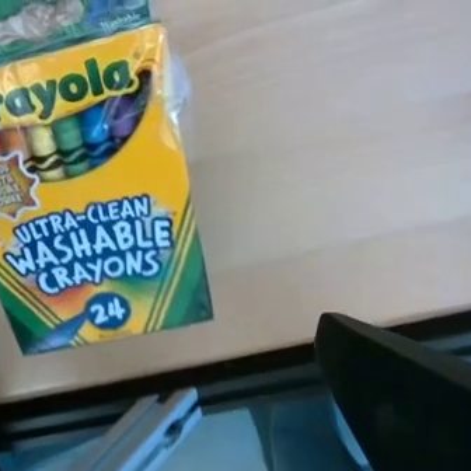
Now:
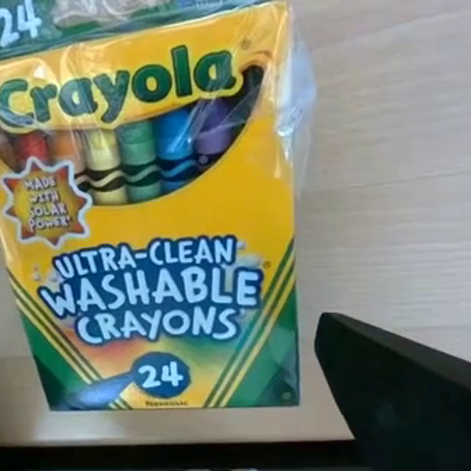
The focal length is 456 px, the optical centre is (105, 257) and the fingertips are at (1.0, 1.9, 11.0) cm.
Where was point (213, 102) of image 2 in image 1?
[119, 97]
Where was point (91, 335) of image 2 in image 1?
[50, 287]
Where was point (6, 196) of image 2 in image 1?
out of view
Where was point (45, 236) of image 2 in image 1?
[5, 211]
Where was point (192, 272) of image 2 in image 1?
[121, 226]
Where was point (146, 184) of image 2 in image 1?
[78, 162]
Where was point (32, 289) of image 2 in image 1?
out of view
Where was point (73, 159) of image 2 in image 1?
[21, 149]
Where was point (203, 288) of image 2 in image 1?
[130, 237]
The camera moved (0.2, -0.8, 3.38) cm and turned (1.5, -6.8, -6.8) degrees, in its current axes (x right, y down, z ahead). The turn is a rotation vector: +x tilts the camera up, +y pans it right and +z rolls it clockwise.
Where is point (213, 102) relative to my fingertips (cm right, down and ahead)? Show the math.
Same point in image 1: (119, 97)
Lens distortion: small
Corrected for the turn = (119, 97) rotated by (-1.5, 6.8, 6.8) degrees = (191, 114)
Disparity in x = 191 - 213 = -22 px
Pixels from centre = 191 - 105 = 86 px
Depth = (focal length · move right - pixels from centre · move ahead) / disparity = (456 · 0.2 - 86 · 3.38) / (-22) = (91.2 - 290.68) / (-22) = -199.48 / (-22) = 9.1 cm
Right of the camera = (x - centre x) · depth / focal length = (213 - 105) · 9.1 / 456 = 2.2 cm
Down from the camera = (y - centre y) · depth / focal length = (102 - 257) · 9.1 / 456 = -3.1 cm
Offset = (right, down, depth) - fingertips = (2.2, -3.1, 9.1) - (1.0, 1.9, 11.0) = (1.2, -5.0, -1.9) cm
Between the fingers? no
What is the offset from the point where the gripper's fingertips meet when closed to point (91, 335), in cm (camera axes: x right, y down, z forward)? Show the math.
Same point in image 1: (50, 287)
Lens distortion: small
Corrected for the turn = (50, 287) rotated by (-1.5, 6.8, 6.8) degrees = (100, 295)
Disparity in y = 295 - 335 = -40 px
Pixels from centre = 295 - 257 = 38 px
Depth = (focal length · move down - pixels from centre · move ahead) / disparity = (456 · (-0.8) - 38 · 3.38) / (-40) = (-364.8 - 128.44) / (-40) = -493.24 / (-40) = 12.3 cm
Right of the camera = (x - centre x) · depth / focal length = (91 - 105) · 12.3 / 456 = -0.4 cm
Down from the camera = (y - centre y) · depth / focal length = (335 - 257) · 12.3 / 456 = 2.1 cm
Offset = (right, down, depth) - fingertips = (-0.4, 2.1, 12.3) - (1.0, 1.9, 11.0) = (-1.4, 0.2, 1.3) cm
Between the fingers? maybe
